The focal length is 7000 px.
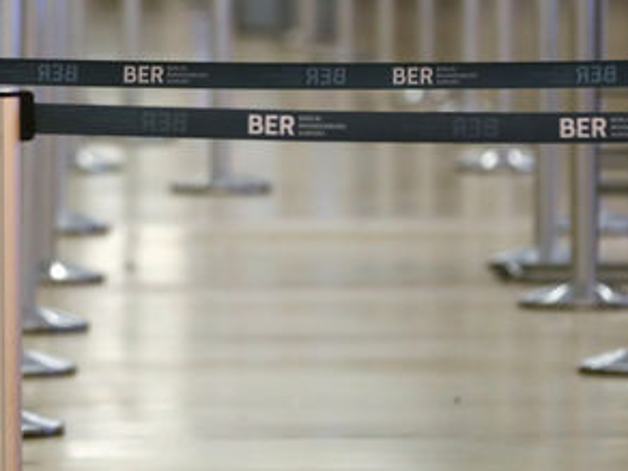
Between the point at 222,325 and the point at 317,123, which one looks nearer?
the point at 317,123

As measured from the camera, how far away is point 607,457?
50.7 ft

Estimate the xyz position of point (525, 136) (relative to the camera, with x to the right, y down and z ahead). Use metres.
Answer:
(0.34, -0.16, 11.39)

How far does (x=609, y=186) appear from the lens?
71.2ft

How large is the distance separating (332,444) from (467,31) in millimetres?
13904

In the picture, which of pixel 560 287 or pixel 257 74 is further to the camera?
pixel 560 287

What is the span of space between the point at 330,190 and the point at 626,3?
54.4ft

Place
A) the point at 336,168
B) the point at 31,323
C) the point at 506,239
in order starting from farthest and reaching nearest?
the point at 336,168, the point at 506,239, the point at 31,323

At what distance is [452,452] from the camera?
50.8 feet

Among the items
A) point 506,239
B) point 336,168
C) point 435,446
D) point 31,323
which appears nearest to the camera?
point 435,446

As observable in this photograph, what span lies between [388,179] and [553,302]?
670cm

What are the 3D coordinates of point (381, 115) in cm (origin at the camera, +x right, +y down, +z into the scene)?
(11, -19, 1132)

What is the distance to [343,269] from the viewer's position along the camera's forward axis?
70.9 ft

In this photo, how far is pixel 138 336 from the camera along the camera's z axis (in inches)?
746

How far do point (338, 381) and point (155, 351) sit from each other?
3.75 feet

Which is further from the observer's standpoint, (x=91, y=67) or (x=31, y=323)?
(x=31, y=323)

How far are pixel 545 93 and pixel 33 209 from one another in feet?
21.9

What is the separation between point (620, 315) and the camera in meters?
19.6

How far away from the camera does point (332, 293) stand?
67.5 feet

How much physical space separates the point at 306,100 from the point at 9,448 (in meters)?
17.5

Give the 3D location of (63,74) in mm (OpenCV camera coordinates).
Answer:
(-442, -285, 12351)

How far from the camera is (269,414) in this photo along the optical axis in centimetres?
1649

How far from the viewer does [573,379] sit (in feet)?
57.5
